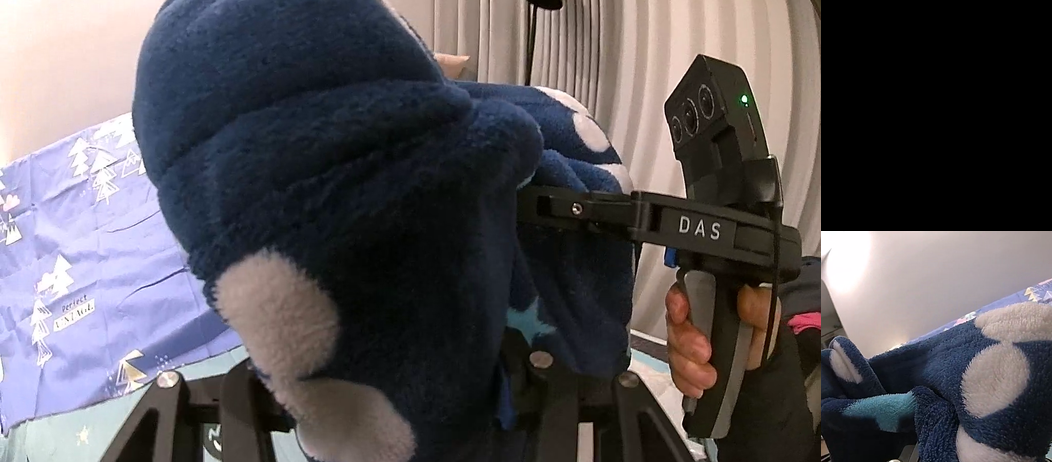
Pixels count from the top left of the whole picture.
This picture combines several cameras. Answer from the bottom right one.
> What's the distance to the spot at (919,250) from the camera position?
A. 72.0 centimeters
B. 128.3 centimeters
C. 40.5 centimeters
B
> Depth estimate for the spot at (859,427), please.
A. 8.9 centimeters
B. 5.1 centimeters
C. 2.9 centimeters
A
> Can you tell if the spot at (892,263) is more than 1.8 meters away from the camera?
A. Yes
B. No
B
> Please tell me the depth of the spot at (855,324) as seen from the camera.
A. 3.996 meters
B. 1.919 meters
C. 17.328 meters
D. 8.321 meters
B
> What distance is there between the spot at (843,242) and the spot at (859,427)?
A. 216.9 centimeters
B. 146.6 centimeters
A
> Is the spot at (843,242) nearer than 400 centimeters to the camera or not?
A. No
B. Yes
B
